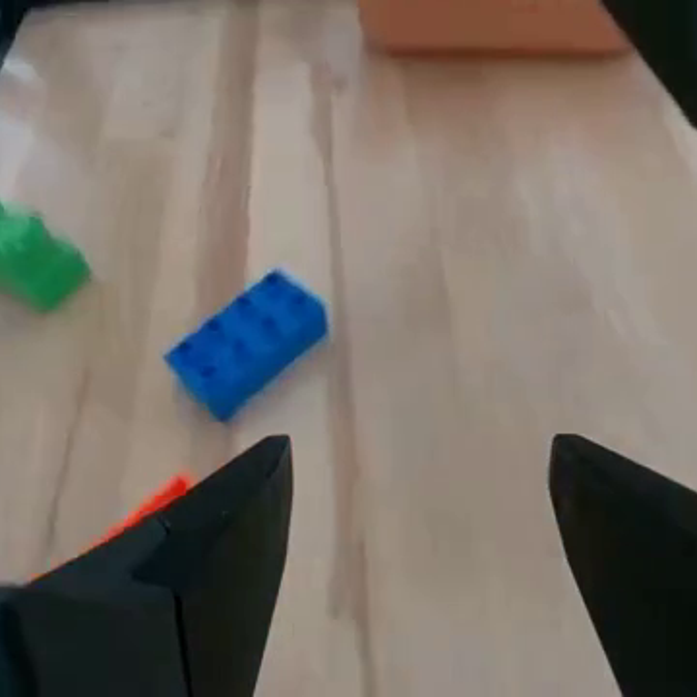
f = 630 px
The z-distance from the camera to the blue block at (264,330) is two hundred sixty-one millimetres.
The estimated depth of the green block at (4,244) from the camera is two hundred eighty-one millimetres.
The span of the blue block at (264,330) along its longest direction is sixty-four millimetres.
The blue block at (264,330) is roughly thirty-five millimetres across.
